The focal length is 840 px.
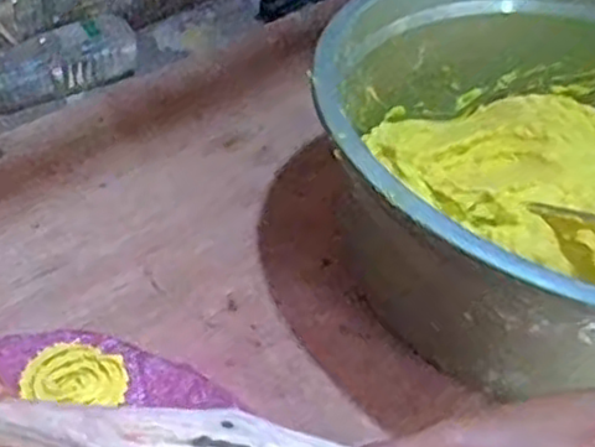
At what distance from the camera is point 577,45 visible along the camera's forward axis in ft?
2.793

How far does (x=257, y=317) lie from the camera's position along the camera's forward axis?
0.686m

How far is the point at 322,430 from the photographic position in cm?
63.4

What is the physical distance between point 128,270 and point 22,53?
1.302 feet

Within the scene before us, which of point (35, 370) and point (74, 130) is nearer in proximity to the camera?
point (35, 370)

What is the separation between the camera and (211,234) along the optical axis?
0.749 meters

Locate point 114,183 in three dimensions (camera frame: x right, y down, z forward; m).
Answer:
(-0.172, -0.037, 0.774)

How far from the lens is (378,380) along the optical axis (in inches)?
26.94

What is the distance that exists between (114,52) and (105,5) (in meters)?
0.099

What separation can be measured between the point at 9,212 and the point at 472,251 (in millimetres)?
405

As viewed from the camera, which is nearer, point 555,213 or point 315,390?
point 315,390

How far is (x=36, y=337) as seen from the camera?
635 millimetres

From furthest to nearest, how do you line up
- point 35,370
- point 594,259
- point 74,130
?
point 74,130
point 594,259
point 35,370

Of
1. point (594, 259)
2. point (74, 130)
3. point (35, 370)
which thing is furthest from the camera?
point (74, 130)

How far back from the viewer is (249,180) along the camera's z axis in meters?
0.822

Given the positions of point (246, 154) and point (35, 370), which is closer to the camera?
point (35, 370)

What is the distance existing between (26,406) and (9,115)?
0.656 m

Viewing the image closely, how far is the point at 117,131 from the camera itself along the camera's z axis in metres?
0.834

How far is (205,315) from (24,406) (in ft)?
1.023

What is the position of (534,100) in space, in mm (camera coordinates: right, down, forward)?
(226, -119, 855)

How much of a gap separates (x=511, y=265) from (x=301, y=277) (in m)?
0.229

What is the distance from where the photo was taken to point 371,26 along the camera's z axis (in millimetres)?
727

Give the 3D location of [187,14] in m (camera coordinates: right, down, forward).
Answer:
(-0.153, -0.291, 1.150)
